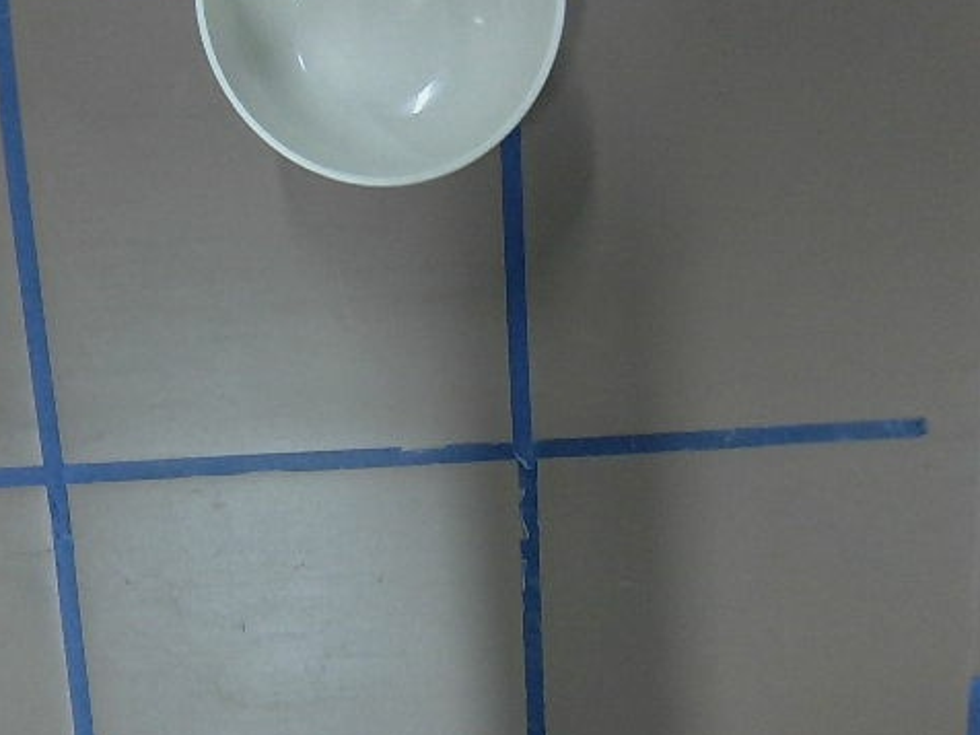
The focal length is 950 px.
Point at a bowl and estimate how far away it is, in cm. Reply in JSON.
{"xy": [383, 62], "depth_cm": 45.4}
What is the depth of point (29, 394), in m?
0.477
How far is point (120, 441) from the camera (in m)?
0.482
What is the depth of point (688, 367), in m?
0.481
